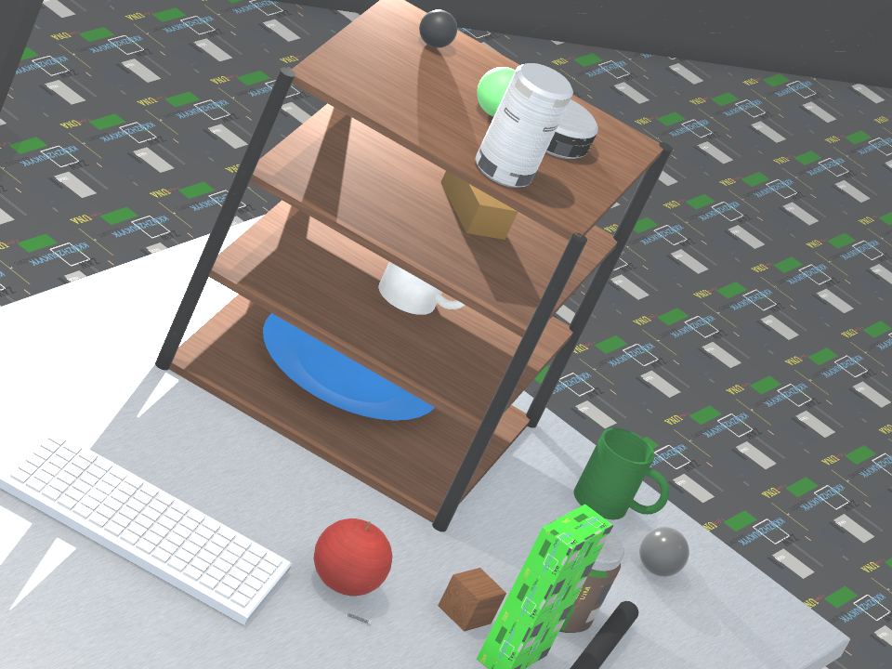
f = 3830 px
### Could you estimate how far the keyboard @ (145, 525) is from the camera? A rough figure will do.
Seen from the camera, the keyboard @ (145, 525) lies at a depth of 13 ft.

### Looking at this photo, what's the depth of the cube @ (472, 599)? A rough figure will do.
Looking through the camera, the cube @ (472, 599) is about 13 ft away.

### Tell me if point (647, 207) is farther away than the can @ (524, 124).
yes

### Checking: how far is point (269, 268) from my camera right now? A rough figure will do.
Point (269, 268) appears at a camera distance of 14 ft.

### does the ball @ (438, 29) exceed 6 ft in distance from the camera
yes

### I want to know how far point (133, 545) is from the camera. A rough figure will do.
Point (133, 545) sits 13 ft from the camera.

